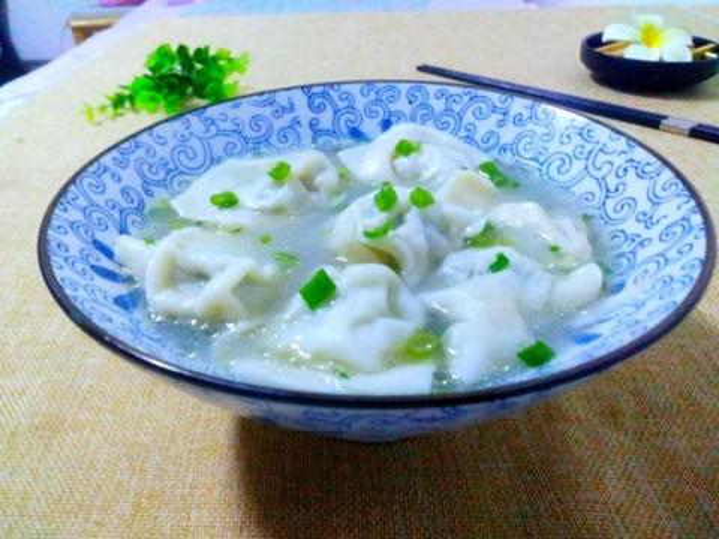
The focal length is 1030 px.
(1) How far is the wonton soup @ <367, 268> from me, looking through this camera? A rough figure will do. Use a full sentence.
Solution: In camera coordinates, the wonton soup @ <367, 268> has a depth of 30 cm.
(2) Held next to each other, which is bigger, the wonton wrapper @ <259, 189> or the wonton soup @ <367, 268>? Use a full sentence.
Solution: Size-wise, of the wonton wrapper @ <259, 189> and the wonton soup @ <367, 268>, the bigger one is the wonton soup.
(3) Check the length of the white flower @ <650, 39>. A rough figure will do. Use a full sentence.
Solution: Judging from the image, the white flower @ <650, 39> is about 4 cm long.
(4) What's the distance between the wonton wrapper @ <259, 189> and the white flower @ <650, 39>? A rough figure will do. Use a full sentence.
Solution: Going straight from the wonton wrapper @ <259, 189> to the white flower @ <650, 39> covers 26 cm.
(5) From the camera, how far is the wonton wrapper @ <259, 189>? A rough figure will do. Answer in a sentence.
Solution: The distance from the camera to the wonton wrapper @ <259, 189> comes out to 35 cm.
